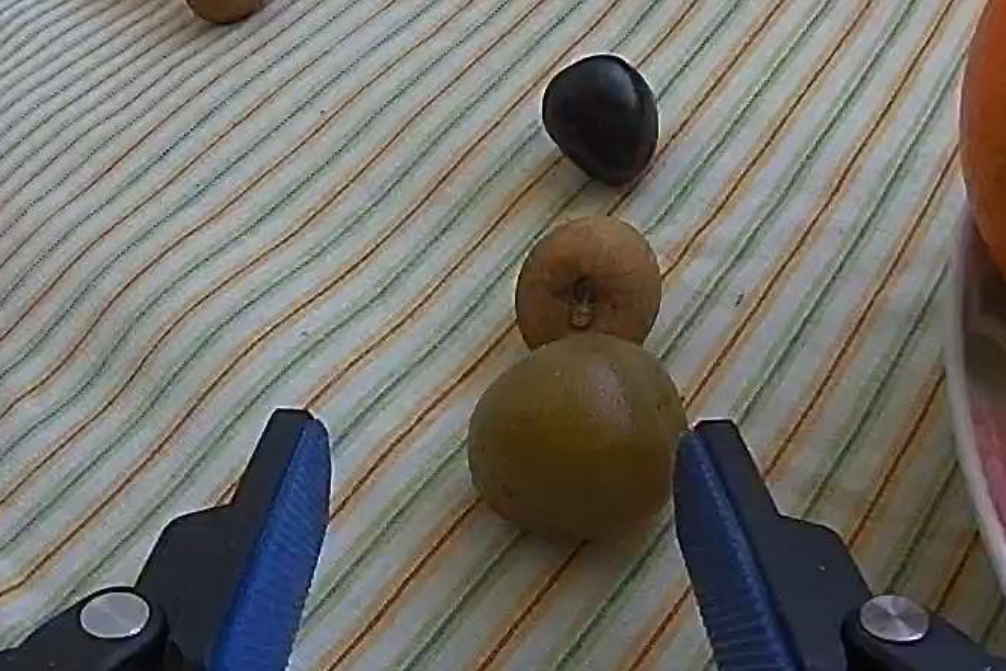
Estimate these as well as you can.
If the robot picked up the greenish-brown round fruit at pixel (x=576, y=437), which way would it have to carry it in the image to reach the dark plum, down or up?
Up.
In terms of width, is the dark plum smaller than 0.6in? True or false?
False.
